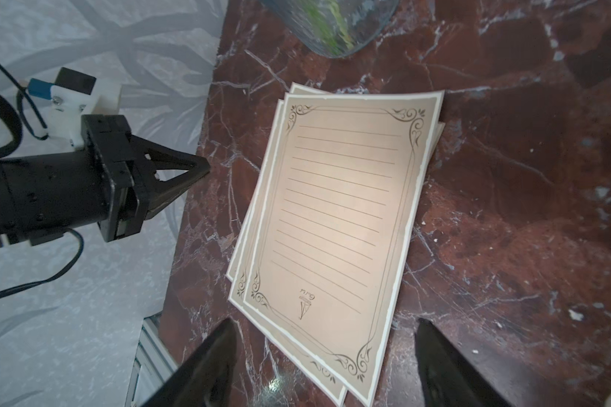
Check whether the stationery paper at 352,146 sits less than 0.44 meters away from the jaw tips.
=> yep
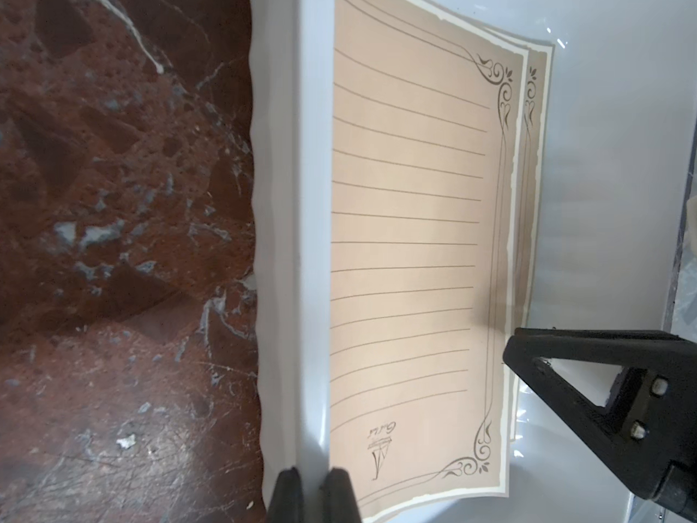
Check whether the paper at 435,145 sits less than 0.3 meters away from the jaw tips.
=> yep
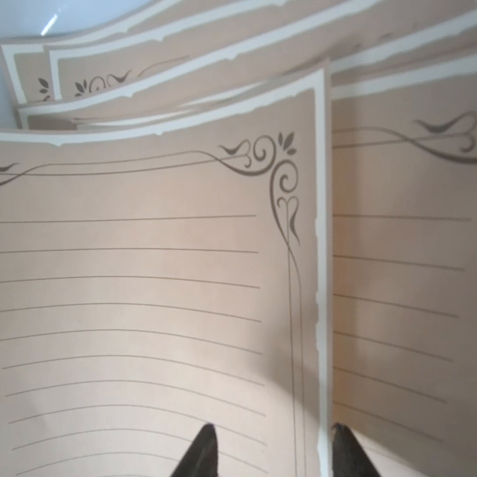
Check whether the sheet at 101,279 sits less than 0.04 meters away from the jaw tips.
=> nope
